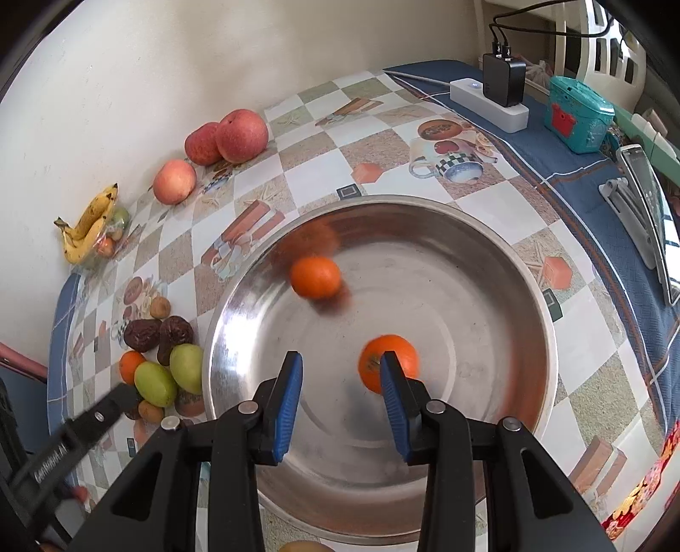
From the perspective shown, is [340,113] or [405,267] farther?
[340,113]

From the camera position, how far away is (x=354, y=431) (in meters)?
0.154

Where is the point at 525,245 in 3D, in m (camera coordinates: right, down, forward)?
(0.150, -0.037, 0.168)

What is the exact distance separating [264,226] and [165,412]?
215 millimetres

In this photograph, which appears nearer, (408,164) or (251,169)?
(408,164)

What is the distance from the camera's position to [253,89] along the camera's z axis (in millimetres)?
345

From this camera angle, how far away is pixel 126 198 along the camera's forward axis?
407mm

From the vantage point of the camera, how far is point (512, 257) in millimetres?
137

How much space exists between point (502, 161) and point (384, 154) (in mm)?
125

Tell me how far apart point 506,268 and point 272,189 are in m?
0.235

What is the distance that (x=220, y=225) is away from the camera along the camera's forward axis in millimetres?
264

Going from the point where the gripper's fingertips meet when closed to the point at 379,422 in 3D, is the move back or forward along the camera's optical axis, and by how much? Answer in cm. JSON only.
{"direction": "forward", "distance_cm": 2.3}

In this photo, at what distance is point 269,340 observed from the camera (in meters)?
0.196

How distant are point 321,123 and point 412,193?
20.2cm

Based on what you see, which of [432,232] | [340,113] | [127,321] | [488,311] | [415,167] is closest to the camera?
[488,311]

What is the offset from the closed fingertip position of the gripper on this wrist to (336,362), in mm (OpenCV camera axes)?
(-3, 12, 48)

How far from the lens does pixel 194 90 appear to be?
0.992 feet

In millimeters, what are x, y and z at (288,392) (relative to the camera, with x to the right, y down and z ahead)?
(-17, 33, 81)

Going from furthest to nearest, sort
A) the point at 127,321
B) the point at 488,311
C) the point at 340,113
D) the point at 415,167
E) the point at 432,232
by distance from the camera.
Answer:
the point at 340,113 → the point at 127,321 → the point at 415,167 → the point at 432,232 → the point at 488,311

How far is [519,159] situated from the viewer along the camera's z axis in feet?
0.635

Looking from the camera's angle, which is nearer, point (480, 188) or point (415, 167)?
point (480, 188)

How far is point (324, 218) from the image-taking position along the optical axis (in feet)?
0.630

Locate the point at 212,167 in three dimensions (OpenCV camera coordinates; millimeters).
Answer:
(-204, -202, 352)

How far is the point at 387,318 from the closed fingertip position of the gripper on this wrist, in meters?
0.063

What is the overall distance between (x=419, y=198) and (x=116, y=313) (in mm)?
415

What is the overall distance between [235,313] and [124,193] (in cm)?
50.0

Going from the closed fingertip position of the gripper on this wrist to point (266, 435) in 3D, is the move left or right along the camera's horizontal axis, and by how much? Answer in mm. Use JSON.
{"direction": "left", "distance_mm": 22}
